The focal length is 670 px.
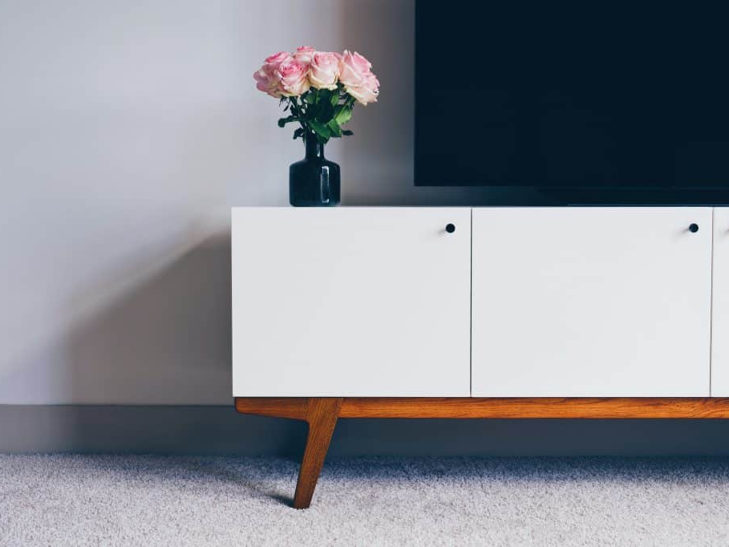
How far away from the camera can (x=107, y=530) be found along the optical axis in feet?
3.62

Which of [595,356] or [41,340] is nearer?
[595,356]

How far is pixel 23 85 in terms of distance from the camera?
4.77 feet

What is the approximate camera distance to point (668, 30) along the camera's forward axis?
1.28 m

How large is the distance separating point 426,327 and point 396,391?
12 centimetres

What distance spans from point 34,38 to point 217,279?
648mm

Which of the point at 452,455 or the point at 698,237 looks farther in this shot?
the point at 452,455

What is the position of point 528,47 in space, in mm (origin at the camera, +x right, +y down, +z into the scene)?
(318, -439, 1301)

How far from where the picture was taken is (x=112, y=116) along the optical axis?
146 centimetres

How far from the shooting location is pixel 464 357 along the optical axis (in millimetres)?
1163

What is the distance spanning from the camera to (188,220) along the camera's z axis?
147 centimetres

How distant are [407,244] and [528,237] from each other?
0.21 meters

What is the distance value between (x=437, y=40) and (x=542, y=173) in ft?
1.09

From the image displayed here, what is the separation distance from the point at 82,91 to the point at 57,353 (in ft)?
1.89

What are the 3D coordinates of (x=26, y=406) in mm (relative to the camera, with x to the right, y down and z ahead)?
(-749, 295, 1490)

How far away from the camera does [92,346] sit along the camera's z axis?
1.49m

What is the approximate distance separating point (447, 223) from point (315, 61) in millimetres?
373

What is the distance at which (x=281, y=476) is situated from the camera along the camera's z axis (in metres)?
1.34

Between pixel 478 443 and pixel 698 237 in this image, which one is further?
pixel 478 443

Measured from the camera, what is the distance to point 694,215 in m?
1.14

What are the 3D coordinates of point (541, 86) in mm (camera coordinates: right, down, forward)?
(345, -365, 1303)
